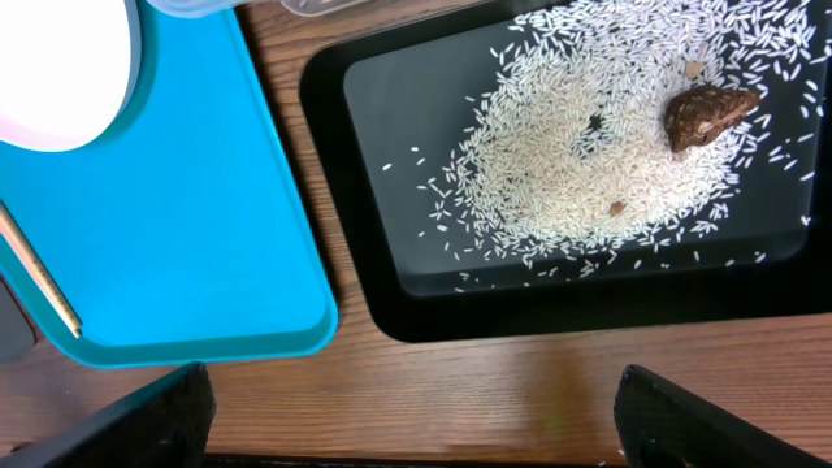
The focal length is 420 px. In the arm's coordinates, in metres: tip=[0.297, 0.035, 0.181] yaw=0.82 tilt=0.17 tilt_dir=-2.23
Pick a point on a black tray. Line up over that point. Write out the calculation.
Black tray: at (680, 294)
Spot straight below the gripper: (466, 161)
Error right in the image ≈ 0.135 m
Error up in the image ≈ -0.073 m
Image right, in the arm's axes = (cos(yaw), sin(yaw)) = (cos(0.82), sin(0.82)) = (0.682, 0.731)
Image up, in the arm's axes = (-sin(yaw), cos(yaw)) = (-0.731, 0.682)
Move = error right × image right + error up × image up = 0.135 × (0.682, 0.731) + (-0.073) × (-0.731, 0.682) = (0.145, 0.049) m
Target = tip + move = (0.297, 0.035) + (0.145, 0.049) = (0.442, 0.084) m
Length of the move = √(0.145² + 0.049²) = 0.153 m
Lined up before the move (within 0.02 m)? 0.153 ≥ 0.02, so no
